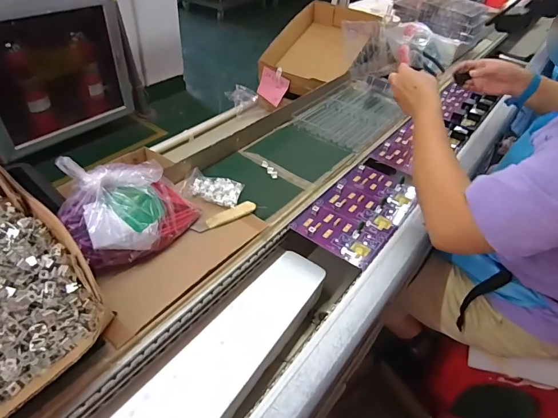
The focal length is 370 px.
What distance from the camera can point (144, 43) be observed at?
2404 millimetres

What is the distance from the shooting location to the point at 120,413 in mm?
443

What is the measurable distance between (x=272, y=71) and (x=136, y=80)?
1.59 m

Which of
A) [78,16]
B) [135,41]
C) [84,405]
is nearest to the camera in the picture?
[84,405]

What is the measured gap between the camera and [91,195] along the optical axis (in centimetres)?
49.1

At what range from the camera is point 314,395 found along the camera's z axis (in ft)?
1.36

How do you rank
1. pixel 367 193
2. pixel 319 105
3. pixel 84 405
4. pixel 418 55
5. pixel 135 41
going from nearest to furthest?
pixel 84 405, pixel 367 193, pixel 319 105, pixel 418 55, pixel 135 41

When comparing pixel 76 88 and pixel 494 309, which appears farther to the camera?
pixel 76 88

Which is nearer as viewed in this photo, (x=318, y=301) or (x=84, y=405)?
(x=84, y=405)

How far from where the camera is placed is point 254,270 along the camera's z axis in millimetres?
596

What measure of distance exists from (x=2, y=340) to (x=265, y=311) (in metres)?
0.32

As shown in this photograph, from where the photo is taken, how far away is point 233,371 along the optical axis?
1.612 feet

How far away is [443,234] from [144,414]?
0.47 meters

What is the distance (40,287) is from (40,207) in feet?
0.34

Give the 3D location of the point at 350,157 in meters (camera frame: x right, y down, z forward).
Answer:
(0.151, -0.110, 0.787)

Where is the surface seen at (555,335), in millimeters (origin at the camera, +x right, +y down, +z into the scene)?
(514, 235, 691)

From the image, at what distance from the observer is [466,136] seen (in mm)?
919

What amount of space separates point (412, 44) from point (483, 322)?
2.885 ft

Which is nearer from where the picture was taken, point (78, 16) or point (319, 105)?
point (319, 105)

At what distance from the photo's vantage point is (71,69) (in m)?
1.96

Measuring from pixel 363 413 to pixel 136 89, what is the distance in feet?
7.25

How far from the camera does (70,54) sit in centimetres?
192.5

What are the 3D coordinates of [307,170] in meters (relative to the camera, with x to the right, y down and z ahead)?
(0.075, -0.102, 0.985)
